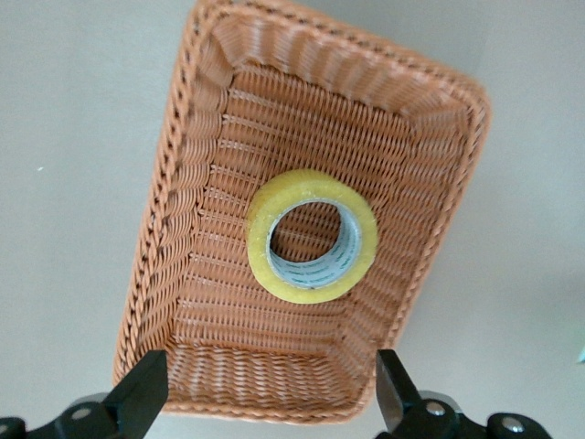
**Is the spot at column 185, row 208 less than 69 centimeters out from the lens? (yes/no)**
yes

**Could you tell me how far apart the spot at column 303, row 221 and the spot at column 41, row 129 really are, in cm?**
Somewhere around 23.5 centimeters.

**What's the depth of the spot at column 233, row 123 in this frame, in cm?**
The spot at column 233, row 123 sits about 30.3 centimeters away.

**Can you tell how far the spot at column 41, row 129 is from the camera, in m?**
Close to 0.286 meters.

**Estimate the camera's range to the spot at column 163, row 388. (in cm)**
Estimated at 14.5 centimeters.

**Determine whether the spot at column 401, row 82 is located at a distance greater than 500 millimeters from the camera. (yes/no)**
no

